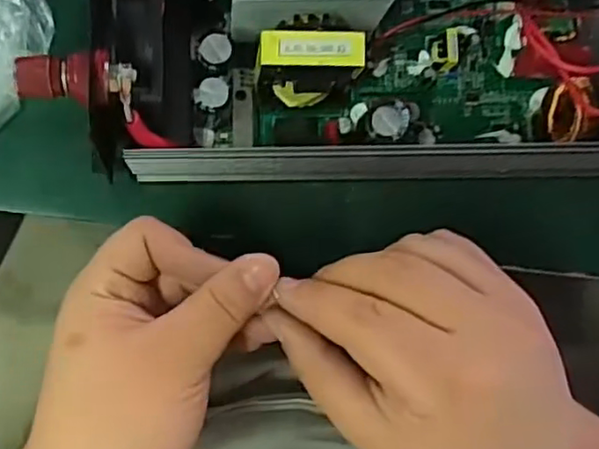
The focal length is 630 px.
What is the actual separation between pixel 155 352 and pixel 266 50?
0.446 feet

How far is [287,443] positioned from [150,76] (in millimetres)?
203

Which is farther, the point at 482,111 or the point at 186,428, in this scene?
the point at 482,111

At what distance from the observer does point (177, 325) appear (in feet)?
0.761

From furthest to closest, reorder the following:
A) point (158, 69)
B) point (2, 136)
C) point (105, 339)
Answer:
point (2, 136)
point (158, 69)
point (105, 339)

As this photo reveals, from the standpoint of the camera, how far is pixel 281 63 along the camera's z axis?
10.82 inches

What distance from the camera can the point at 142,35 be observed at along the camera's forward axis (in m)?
0.249

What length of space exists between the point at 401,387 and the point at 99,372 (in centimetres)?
10.7

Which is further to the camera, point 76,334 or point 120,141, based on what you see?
point 120,141

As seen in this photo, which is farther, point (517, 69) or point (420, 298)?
point (517, 69)

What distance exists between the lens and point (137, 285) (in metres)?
0.247

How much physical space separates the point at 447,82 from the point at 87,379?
227 millimetres

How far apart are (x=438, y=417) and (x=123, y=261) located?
0.128 m

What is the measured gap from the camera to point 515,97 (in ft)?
1.104

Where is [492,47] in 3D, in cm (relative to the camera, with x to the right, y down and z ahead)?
(9.4, -8.8, 33.8)

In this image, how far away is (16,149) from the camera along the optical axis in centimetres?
31.9

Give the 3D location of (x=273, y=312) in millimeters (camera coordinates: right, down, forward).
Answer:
(-11, 35, 249)

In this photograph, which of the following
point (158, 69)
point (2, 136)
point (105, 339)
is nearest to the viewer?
point (105, 339)

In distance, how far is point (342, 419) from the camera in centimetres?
24.1

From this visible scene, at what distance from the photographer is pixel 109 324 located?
0.743ft

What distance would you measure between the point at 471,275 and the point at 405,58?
13.6 cm

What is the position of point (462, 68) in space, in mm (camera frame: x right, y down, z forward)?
(79, -78, 335)

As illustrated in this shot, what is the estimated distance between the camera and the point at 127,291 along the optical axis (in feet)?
0.803
